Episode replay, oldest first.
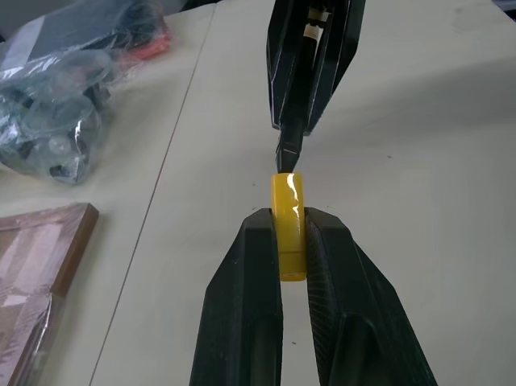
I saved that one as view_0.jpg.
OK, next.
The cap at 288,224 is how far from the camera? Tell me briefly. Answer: The depth of the cap at 288,224 is 9.4cm.
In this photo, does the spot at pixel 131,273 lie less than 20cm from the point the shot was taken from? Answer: No.
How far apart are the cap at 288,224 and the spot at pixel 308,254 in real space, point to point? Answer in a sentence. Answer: Going straight from the cap at 288,224 to the spot at pixel 308,254 covers 1.1cm.
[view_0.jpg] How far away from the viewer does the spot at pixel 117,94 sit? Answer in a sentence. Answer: The distance between the lens and the spot at pixel 117,94 is 39.7cm.
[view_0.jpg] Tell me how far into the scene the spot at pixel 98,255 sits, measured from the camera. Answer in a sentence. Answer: The camera is separated from the spot at pixel 98,255 by 27.2cm.
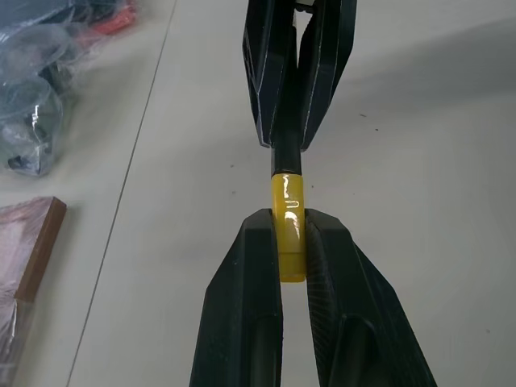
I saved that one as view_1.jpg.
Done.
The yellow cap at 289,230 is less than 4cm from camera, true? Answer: No.
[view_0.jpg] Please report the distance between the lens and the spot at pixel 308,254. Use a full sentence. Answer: The distance from the camera to the spot at pixel 308,254 comes out to 8.8cm.
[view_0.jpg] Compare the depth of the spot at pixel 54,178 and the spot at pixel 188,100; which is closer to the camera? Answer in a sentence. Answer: Weighing the spot at pixel 54,178 against the spot at pixel 188,100 for camera distance, the nearer is the spot at pixel 54,178.
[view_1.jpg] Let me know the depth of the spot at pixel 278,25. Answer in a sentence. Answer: The estimated depth of the spot at pixel 278,25 from the camera is 11.0cm.
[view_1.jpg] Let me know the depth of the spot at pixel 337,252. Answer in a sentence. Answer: The estimated depth of the spot at pixel 337,252 from the camera is 7.2cm.
